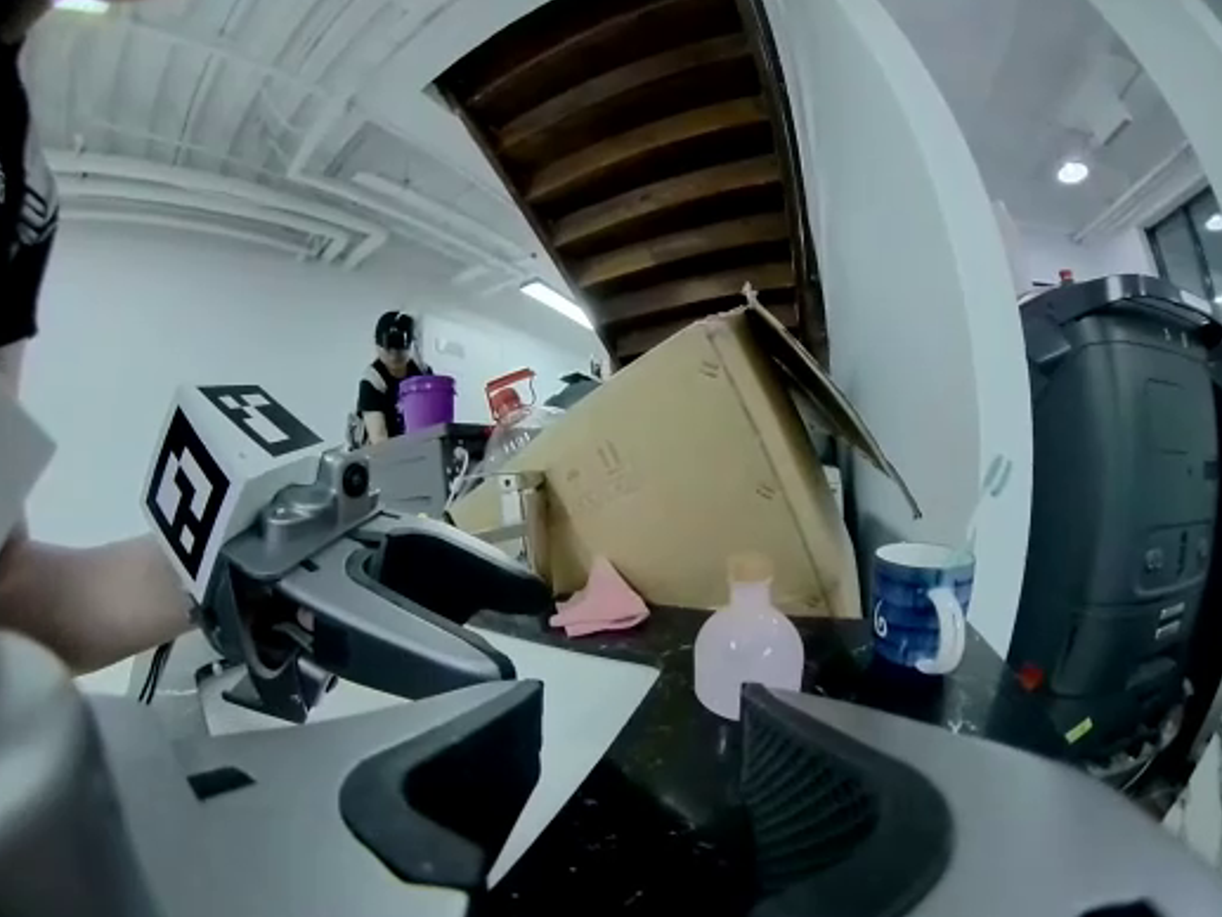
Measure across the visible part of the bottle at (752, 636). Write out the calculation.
Actual span ≈ 6.9 cm
Edges: (698, 636), (800, 636)
Span in the image = 800 − 698 = 102 px
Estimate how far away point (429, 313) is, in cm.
232.1
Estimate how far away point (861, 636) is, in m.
0.295
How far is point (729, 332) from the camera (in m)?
0.292
